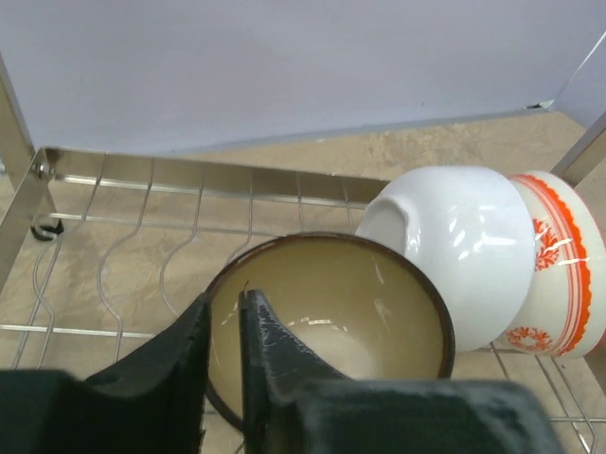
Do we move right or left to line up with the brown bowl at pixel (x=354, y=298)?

Right

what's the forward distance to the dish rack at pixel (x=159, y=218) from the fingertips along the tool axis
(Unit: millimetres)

163mm

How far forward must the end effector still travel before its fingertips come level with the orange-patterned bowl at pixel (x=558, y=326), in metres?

0.019m

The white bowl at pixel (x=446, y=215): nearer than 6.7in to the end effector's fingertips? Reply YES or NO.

YES

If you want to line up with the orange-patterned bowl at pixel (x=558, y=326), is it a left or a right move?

Right

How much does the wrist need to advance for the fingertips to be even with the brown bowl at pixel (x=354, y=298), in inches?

0.9in

